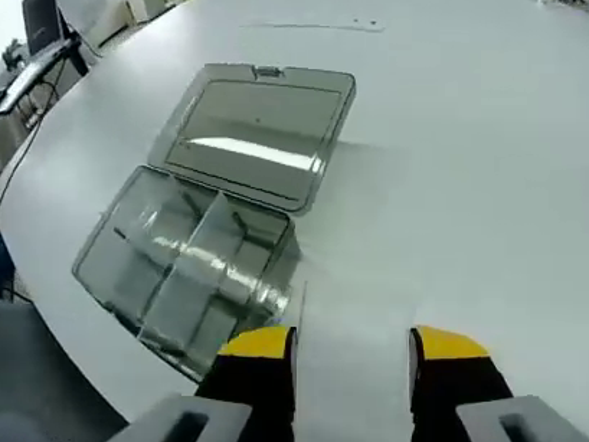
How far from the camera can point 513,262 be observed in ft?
0.598

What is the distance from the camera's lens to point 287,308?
20.7 cm

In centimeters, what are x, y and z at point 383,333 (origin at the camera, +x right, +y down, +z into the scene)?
(5.6, 7.4, 18.3)

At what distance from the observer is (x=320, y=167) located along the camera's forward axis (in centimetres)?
20.6

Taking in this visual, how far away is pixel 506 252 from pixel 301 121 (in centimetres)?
18.9

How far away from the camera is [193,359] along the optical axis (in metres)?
0.196

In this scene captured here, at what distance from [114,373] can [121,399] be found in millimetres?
23

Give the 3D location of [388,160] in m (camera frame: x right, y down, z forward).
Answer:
(0.083, -0.054, 0.258)

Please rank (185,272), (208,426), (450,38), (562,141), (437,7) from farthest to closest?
(437,7) → (450,38) → (562,141) → (185,272) → (208,426)

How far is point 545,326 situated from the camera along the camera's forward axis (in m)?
0.151

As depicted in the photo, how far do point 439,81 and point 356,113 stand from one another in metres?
0.123

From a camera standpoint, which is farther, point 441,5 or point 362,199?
point 441,5

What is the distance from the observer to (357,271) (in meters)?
0.210

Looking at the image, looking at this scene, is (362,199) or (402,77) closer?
(362,199)

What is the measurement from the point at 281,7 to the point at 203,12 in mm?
267

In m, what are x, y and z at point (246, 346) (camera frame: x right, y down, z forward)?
(-0.016, 0.041, 0.093)

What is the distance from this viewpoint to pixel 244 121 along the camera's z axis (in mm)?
247

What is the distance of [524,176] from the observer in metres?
0.217

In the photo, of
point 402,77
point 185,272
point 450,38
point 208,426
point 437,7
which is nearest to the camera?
point 208,426

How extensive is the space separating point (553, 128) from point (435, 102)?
5.83 inches

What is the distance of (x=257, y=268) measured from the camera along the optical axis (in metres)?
0.227

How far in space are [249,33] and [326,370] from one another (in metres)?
0.542

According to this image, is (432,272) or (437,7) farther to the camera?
(437,7)
